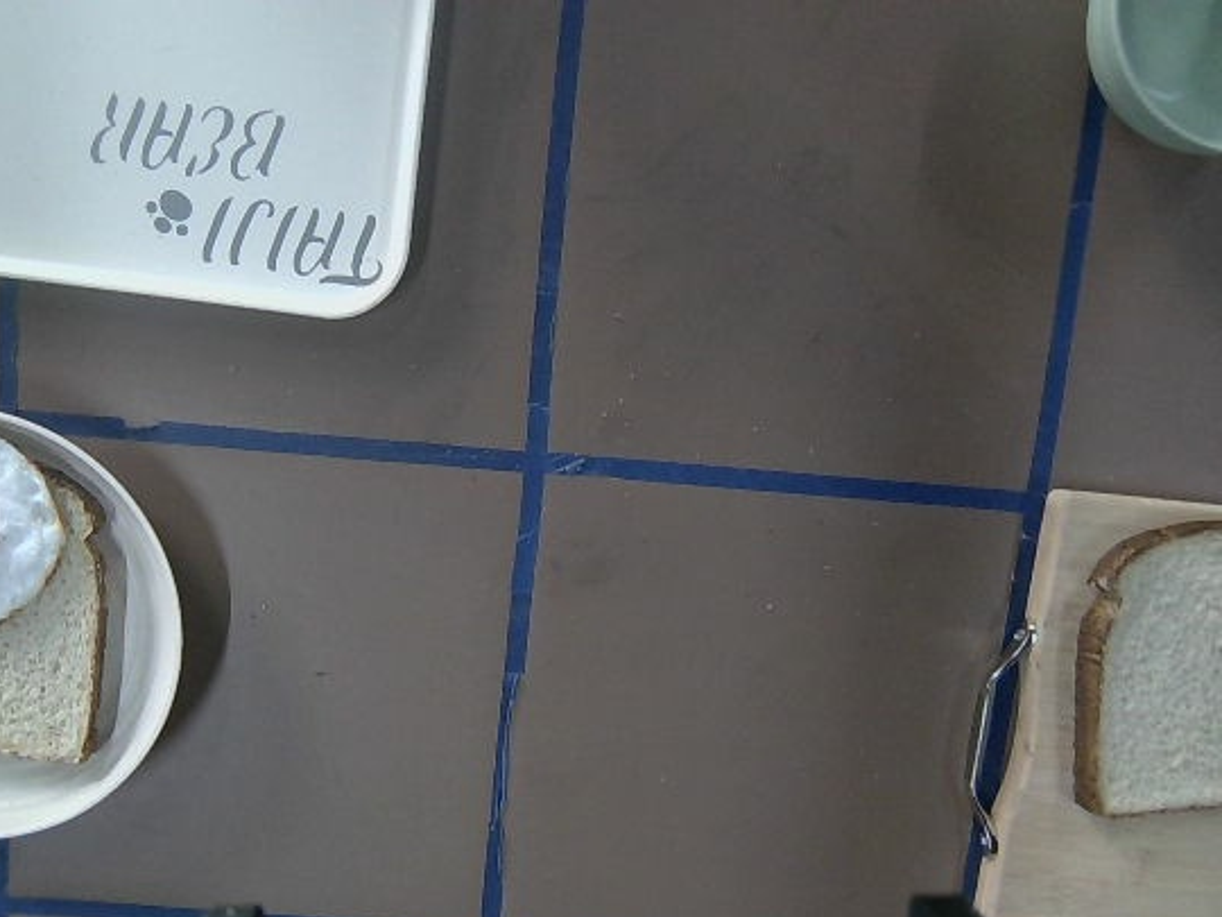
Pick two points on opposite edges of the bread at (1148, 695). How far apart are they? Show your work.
Actual size ≈ 13.2 cm
Endpoints: (1148, 533), (1148, 811)
Size in the image = 811 − 533 = 278 px
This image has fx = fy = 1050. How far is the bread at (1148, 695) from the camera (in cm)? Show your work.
Distance from the camera = focal length × actual size ÷ size in the image = 1050 × 13.2 ÷ 278 = 49.9 cm
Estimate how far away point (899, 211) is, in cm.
47.4
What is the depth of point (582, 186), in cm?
47.2
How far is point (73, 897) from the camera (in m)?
0.524
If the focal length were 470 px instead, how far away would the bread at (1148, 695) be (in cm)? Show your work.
Distance from the camera = focal length × actual size ÷ size in the image = 470 × 13.2 ÷ 278 = 22.3 cm
